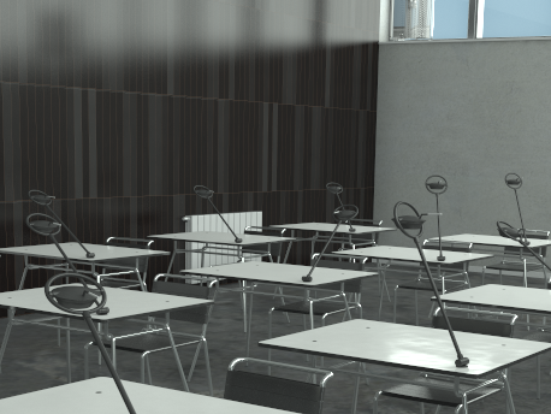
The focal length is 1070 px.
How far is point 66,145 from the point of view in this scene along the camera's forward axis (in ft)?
28.5

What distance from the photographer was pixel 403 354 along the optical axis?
3.71 metres

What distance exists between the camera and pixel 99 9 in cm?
893

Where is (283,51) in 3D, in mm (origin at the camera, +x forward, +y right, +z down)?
(10920, 90, -1555)

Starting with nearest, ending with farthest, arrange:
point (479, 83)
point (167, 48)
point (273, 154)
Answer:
1. point (167, 48)
2. point (273, 154)
3. point (479, 83)

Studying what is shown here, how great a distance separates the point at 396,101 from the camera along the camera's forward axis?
12262 millimetres

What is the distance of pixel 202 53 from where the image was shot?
9.95 metres

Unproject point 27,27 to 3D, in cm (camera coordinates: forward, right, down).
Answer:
(835, -184, -133)

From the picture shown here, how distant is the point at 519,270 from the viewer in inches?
339

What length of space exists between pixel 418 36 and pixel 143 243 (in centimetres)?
295

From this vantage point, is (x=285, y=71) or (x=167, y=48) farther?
(x=285, y=71)

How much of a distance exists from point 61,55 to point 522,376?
445 centimetres

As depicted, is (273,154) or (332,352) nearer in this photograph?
(332,352)

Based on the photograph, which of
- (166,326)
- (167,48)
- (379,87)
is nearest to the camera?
(166,326)

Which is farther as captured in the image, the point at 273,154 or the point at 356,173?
the point at 356,173

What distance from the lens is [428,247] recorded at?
773 cm

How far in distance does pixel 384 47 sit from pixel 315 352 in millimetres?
8967

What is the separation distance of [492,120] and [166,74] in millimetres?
3850

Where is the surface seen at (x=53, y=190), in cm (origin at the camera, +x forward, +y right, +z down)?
(860, -172, -12)

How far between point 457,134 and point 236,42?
114 inches

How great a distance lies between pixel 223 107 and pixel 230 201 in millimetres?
890

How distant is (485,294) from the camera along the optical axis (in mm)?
5273

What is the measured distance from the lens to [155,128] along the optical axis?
9491 millimetres
